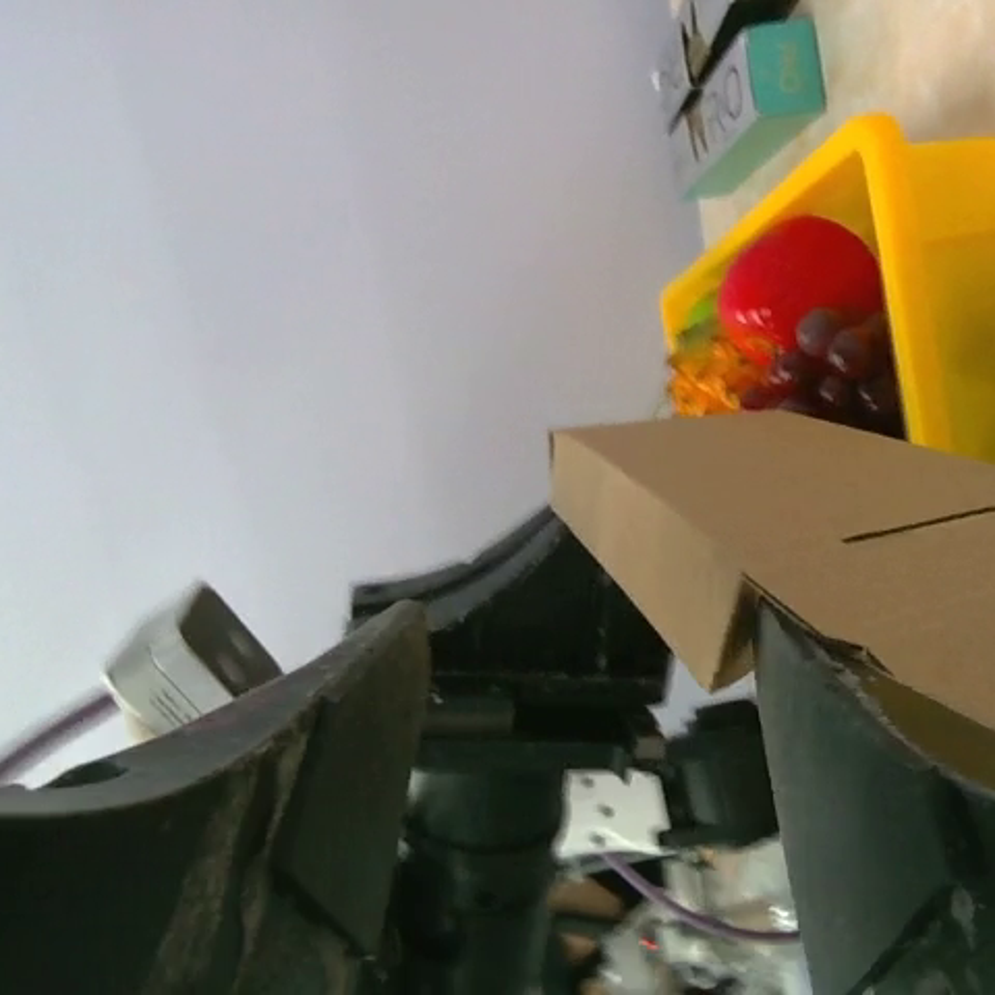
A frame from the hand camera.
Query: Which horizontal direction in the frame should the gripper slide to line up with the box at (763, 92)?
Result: Right.
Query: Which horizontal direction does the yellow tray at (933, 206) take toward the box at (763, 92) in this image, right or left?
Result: Left.
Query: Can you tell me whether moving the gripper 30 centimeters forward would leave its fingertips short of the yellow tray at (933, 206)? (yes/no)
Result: No.
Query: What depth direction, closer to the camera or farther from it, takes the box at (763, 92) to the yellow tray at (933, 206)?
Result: Closer.
